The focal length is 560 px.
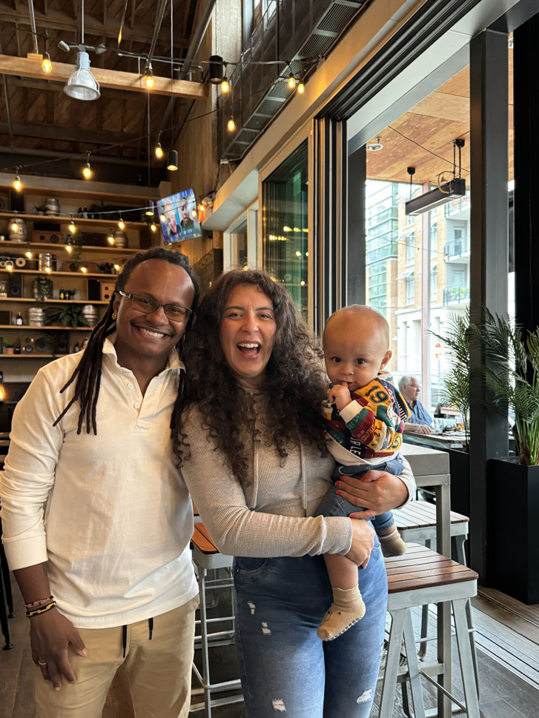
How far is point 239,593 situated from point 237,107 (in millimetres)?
5387

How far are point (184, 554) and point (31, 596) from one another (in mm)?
351

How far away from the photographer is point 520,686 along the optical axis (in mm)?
2293

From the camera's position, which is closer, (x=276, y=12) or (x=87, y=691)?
(x=87, y=691)

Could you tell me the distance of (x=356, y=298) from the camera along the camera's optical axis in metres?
4.27

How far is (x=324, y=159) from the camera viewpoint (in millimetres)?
4094

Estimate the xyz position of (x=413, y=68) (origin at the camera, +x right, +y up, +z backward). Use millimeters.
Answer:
(853, 1724, -3316)

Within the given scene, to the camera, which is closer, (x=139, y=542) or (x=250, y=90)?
(x=139, y=542)

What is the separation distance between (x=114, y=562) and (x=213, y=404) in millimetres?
391

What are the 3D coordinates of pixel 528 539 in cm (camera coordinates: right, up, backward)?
(144, -100, -311)

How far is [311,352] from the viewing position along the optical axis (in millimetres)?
1438

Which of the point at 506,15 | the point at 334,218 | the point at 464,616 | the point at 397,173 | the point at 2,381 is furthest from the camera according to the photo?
the point at 2,381

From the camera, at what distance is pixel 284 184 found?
517cm

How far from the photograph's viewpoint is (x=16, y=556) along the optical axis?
113cm

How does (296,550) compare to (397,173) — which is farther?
(397,173)

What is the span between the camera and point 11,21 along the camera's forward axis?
6629 mm

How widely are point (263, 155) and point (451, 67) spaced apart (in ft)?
7.08

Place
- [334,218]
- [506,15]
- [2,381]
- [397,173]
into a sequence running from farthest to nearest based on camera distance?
[2,381] > [397,173] > [334,218] > [506,15]

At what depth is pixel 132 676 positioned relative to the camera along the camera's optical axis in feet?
4.18

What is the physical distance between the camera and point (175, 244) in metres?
8.78

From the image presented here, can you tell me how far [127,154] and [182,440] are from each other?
10.3 metres

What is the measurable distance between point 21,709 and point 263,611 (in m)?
1.67

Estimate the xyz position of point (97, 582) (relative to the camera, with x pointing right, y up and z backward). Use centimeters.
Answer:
(-36, -47, -117)
